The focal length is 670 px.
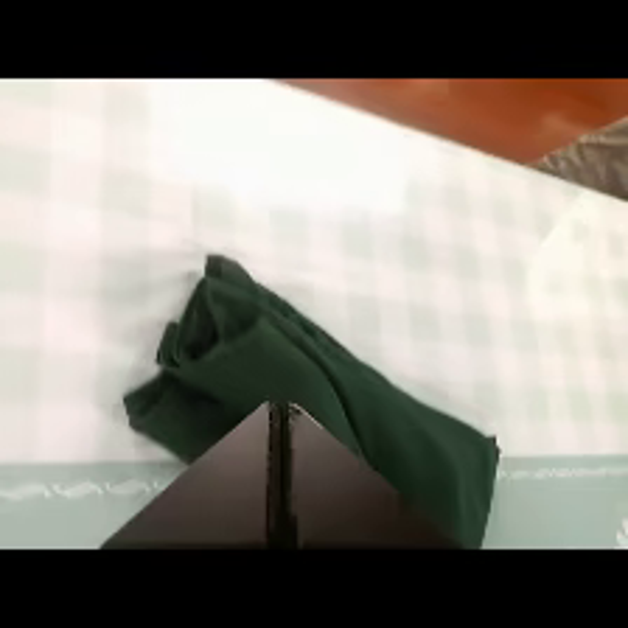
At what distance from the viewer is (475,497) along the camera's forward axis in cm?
57.4

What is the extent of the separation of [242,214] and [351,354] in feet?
0.50

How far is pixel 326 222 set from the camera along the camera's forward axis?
624 millimetres

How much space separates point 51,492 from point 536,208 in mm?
640

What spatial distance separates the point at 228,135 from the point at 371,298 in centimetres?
19.5

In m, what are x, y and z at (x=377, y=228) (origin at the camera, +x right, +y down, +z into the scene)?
(0.082, -0.094, 0.658)

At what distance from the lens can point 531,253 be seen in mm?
783

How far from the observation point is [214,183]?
568 mm

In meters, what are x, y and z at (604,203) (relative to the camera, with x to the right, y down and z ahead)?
(0.418, -0.164, 0.903)

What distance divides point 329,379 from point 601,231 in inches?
20.88

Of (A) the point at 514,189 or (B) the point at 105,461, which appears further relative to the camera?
(A) the point at 514,189

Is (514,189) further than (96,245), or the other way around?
(514,189)

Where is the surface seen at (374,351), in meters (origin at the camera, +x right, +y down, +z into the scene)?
(0.074, 0.025, 0.614)

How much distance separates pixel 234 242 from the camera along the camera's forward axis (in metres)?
0.56

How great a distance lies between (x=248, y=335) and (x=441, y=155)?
369 millimetres

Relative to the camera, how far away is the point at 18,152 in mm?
482

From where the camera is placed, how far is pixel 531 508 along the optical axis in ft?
2.19

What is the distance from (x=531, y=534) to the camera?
2.161 ft

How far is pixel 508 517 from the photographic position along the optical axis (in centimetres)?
64.8

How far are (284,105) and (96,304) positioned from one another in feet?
0.92

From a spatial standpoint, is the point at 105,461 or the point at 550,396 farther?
the point at 550,396
